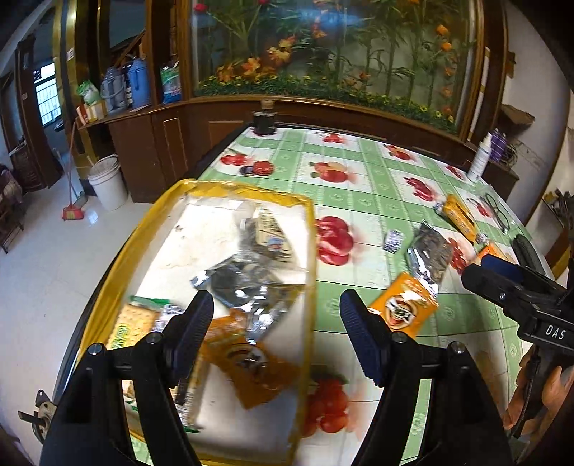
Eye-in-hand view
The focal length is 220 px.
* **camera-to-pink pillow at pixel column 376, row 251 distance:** not in view
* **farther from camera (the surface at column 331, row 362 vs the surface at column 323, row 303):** the surface at column 323, row 303
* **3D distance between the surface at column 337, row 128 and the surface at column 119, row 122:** 1.398 metres
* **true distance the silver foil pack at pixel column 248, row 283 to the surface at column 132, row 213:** 1.660 metres
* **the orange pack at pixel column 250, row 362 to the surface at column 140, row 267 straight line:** 0.157 metres
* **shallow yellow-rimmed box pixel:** column 143, row 229
